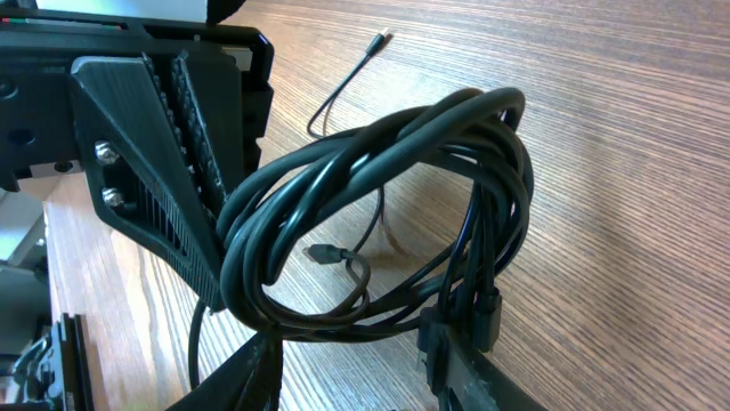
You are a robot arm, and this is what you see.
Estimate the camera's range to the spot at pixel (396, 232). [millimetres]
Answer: 259 mm.
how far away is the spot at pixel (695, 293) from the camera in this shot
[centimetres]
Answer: 16.3 cm.
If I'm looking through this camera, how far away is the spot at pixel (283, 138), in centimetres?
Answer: 37.0 cm.
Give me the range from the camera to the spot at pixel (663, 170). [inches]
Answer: 7.4 in.
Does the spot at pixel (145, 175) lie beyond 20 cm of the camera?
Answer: No.
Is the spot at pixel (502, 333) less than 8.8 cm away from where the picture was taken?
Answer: No.
